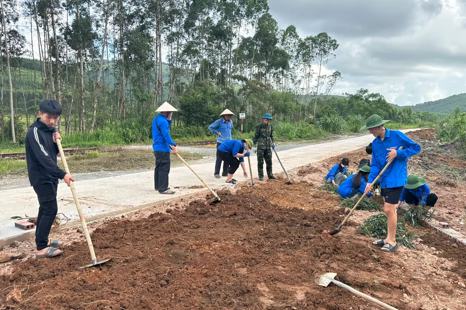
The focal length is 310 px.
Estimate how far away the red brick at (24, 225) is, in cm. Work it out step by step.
Opposite edges: (14, 222), (33, 228)
Actual span ≈ 24.6 cm
Span in the image = √((33 − 14)² + (228 − 222)²) = 20 px
Depth = focal length × actual span ÷ span in the image = 310 × 24.6 ÷ 20 = 381.3 cm
